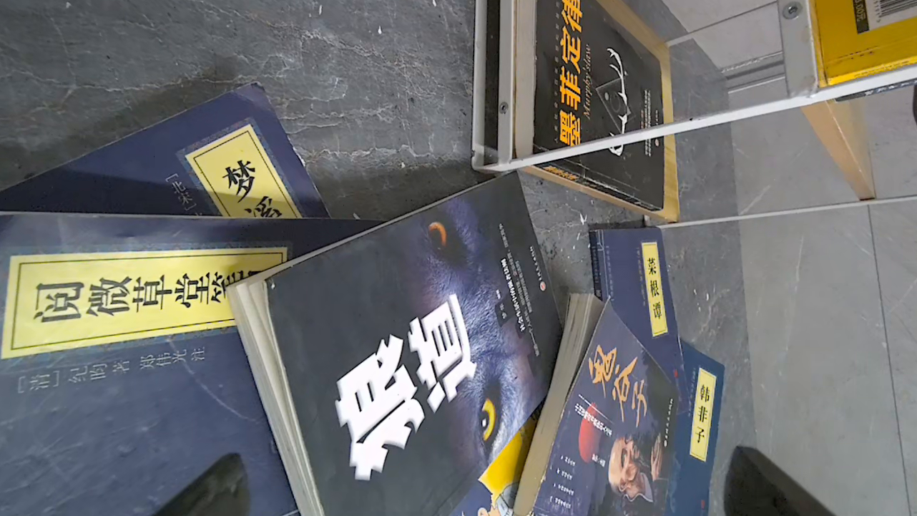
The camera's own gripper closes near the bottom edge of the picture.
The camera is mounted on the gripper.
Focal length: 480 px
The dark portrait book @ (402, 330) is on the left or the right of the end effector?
left
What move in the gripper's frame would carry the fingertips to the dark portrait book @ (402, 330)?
4.1 cm left, 6.9 cm down and 12.7 cm forward.
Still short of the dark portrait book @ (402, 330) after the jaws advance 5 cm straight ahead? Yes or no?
Yes.
